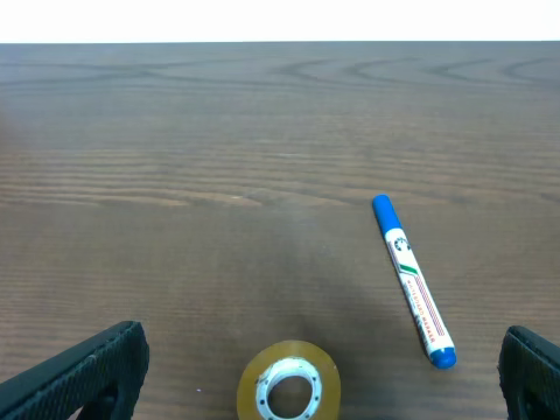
Current distance from fingertips to the tape roll @ (x=292, y=357)? Round it.
Roughly 13 cm

Current distance from fingertips to the marker @ (x=432, y=330)? Round it.
Roughly 16 cm

